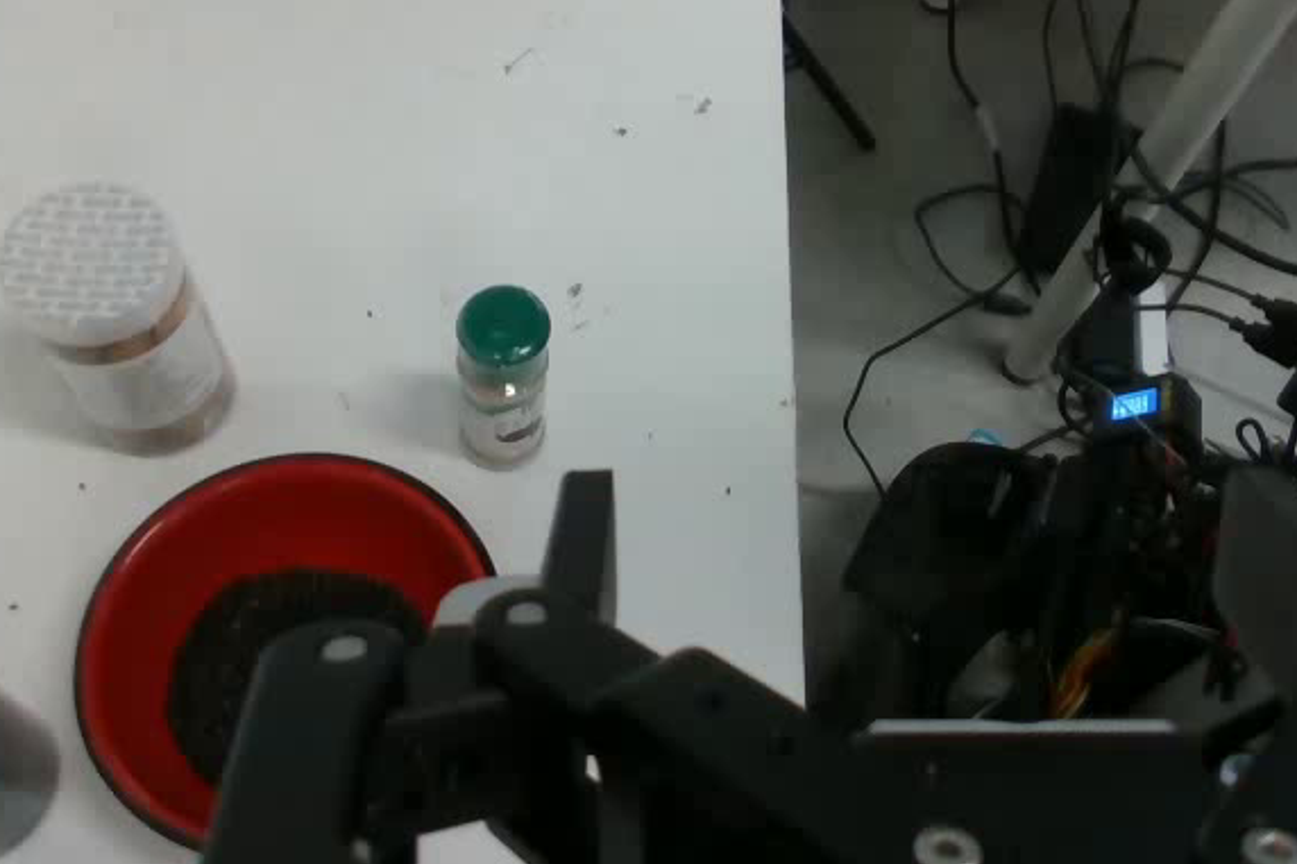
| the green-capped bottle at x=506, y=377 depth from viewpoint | 54 cm |
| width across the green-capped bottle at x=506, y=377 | 3 cm |
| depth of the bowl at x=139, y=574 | 52 cm |
